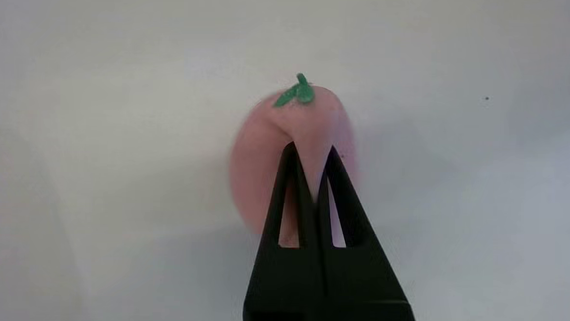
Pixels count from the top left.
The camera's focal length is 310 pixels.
[request] Distance, the surface at <224, 203> to the surface at <566, 49>? Roughly is fine.
[reply] Around 9 in.
[request] how far away is the surface at <453, 249> from the surface at <369, 148>
Roughly is fine.
[reply] Straight line: 3 in.
[request] Give the depth of the surface at <369, 148> relative to the camera. Roughly is fine.
[reply] The surface at <369, 148> sits about 7 in away.
[request] So which is further, the surface at <98, 60> or the surface at <453, 249>?
[reply] That's the surface at <453, 249>.
